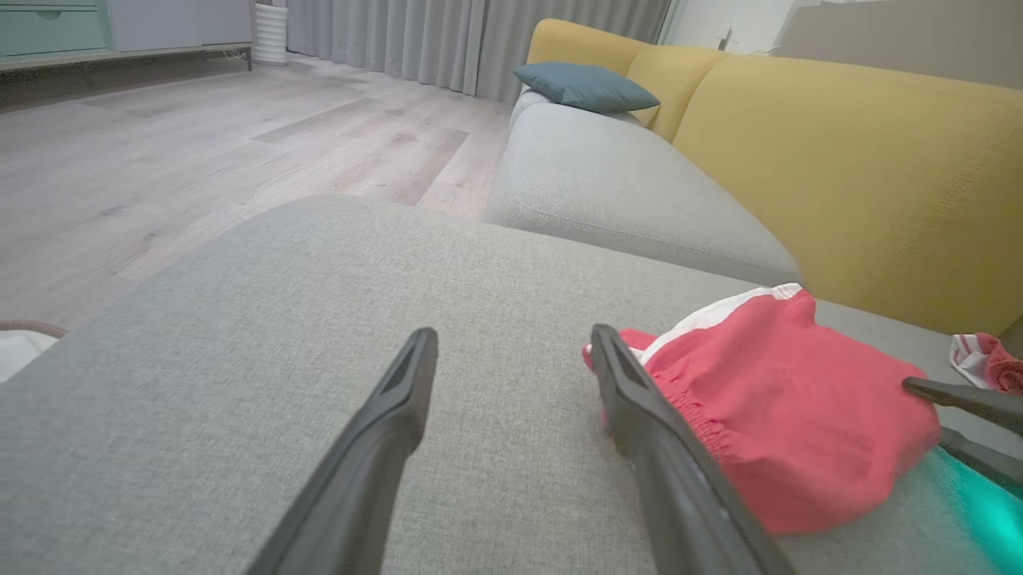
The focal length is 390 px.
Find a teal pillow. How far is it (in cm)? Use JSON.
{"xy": [591, 89], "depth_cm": 152.4}
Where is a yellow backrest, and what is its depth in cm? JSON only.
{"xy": [865, 156], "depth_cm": 64.0}
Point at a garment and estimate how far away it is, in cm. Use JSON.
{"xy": [786, 394], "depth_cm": 23.5}
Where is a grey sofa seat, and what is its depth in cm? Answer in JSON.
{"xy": [598, 186], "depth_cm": 68.1}
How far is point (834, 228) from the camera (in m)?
0.668
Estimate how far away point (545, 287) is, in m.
0.339
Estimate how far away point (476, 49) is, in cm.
320.4
